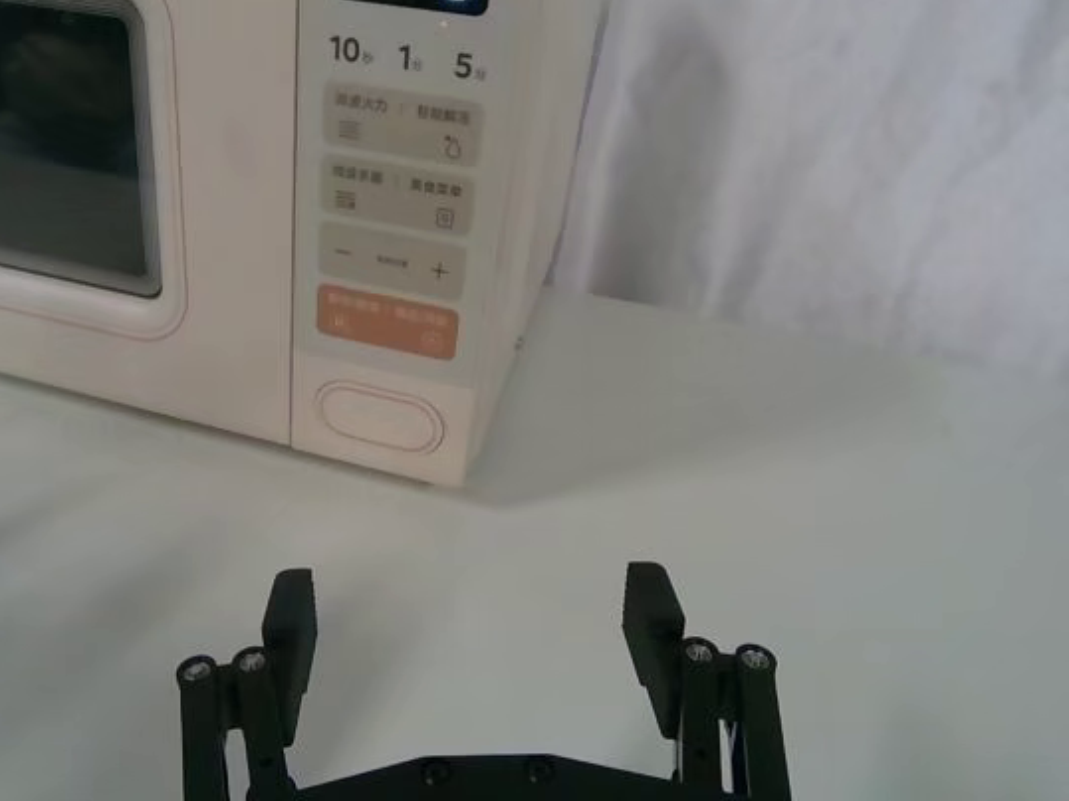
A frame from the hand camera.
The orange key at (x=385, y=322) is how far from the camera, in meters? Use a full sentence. The camera is separated from the orange key at (x=385, y=322) by 0.315 m.
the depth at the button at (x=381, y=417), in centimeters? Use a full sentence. Measured from the camera, the button at (x=381, y=417) is 33.8 cm away.
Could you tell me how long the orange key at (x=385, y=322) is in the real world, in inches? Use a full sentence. Tip to tip, the orange key at (x=385, y=322) measures about 2.3 in.
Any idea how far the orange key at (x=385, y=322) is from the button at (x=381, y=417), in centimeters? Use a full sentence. As the crow flies, the orange key at (x=385, y=322) to the button at (x=381, y=417) is 4.7 cm.
